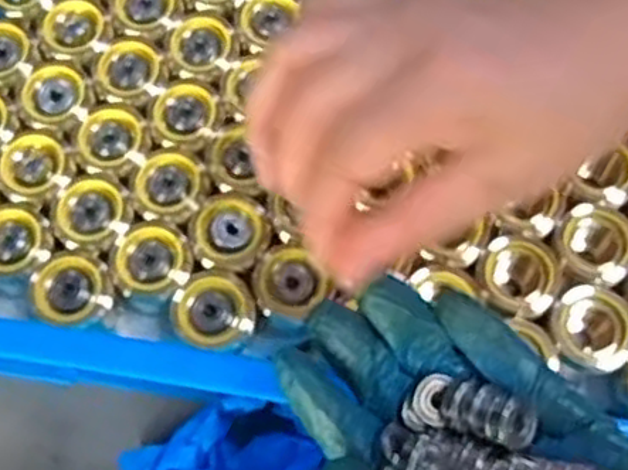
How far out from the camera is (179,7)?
1.254 ft

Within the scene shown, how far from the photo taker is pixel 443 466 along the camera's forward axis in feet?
0.851

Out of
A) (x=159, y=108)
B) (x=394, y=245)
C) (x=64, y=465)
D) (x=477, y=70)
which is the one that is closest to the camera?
(x=477, y=70)

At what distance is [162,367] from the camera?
0.313 m

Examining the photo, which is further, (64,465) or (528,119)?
(64,465)

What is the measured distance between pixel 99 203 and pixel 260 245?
0.218 feet

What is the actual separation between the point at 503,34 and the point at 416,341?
0.322 feet

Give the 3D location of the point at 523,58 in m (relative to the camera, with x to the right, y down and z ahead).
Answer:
(0.058, -0.049, 0.243)

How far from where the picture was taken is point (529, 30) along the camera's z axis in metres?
0.246

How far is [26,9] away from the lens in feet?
1.238

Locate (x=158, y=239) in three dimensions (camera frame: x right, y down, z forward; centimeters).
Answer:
(-6.1, 0.2, 34.4)

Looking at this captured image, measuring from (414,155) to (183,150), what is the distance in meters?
0.137

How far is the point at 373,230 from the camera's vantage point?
0.866ft

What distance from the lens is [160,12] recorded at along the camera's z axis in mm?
384

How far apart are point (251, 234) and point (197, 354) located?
2.16 inches

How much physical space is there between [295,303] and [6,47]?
0.167 m

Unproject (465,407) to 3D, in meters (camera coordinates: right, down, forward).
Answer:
(0.046, 0.052, 0.270)

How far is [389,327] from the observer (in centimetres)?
27.8

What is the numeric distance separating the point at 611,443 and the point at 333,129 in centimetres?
12.0

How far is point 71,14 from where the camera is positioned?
1.226 ft

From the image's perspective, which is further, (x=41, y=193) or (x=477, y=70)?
(x=41, y=193)

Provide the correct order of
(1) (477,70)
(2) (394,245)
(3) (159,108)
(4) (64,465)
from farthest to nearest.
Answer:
1. (4) (64,465)
2. (3) (159,108)
3. (2) (394,245)
4. (1) (477,70)
